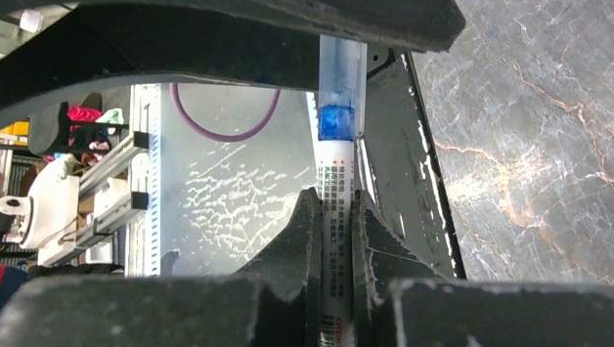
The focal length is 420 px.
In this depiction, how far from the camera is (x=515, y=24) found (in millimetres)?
307

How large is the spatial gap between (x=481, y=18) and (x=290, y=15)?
0.978 feet

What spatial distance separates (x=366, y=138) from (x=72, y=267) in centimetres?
76.4

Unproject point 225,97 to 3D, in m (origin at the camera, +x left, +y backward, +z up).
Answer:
(0.111, -0.588, 0.105)

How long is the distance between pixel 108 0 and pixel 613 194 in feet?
0.944

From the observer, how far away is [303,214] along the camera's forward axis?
0.116 m

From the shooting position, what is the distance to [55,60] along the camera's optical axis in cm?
12.5

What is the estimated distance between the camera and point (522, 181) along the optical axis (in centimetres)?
28.9

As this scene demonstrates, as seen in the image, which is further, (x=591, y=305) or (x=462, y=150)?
(x=462, y=150)

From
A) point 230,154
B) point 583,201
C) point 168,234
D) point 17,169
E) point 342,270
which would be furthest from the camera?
point 17,169

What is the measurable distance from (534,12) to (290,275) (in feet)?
1.028

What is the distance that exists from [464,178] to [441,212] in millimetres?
34

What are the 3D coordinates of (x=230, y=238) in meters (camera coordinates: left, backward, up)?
(0.092, -0.530, -0.079)

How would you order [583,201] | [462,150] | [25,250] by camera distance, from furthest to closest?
[25,250]
[462,150]
[583,201]

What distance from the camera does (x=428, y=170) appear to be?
0.346m

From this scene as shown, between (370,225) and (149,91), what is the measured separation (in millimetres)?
750

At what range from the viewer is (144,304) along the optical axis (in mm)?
35

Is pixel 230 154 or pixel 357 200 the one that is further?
pixel 230 154

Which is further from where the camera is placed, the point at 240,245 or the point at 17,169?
the point at 17,169

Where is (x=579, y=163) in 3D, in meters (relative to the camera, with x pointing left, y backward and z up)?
(-0.180, -0.264, 0.006)

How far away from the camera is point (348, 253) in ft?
0.363

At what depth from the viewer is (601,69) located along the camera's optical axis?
0.260 metres

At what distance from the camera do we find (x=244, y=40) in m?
0.143
